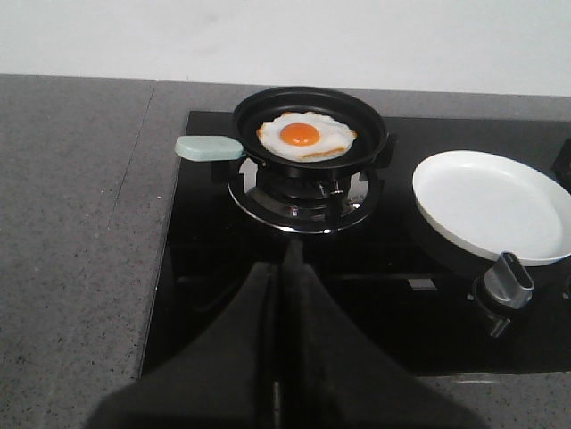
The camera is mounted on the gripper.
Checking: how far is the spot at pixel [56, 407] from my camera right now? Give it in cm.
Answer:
30.9
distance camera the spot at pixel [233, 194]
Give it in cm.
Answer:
47.8
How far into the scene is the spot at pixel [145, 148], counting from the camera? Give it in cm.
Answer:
55.7
